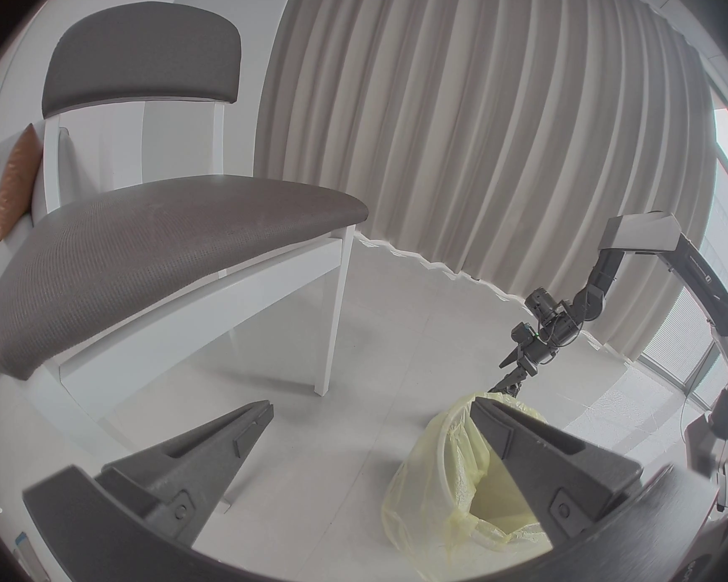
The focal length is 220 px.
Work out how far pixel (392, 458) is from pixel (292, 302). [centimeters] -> 60.3 centimeters.
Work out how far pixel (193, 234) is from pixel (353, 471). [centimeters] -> 47.7 centimeters.
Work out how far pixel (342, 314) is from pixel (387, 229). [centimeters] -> 87.2 centimeters.
